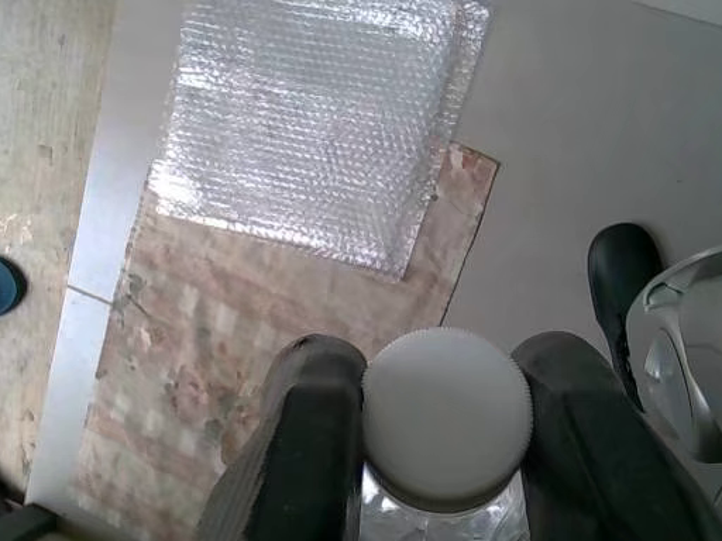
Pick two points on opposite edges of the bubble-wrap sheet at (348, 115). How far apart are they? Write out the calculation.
Physical size ≈ 31.3 cm
Edges: (176, 68), (447, 142)
Apparent size = √((447 - 176)² + (142 - 68)²) = 281 px
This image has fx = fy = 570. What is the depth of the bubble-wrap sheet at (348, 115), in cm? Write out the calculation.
Distance = focal length × physical size / apparent size = 570 × 31.3 / 281 = 63.5 cm
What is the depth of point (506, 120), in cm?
58.3
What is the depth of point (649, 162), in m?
0.571
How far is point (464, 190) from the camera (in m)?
0.604
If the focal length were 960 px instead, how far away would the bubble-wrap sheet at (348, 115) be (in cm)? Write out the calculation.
Distance = focal length × physical size / apparent size = 960 × 31.3 / 281 = 106.9 cm
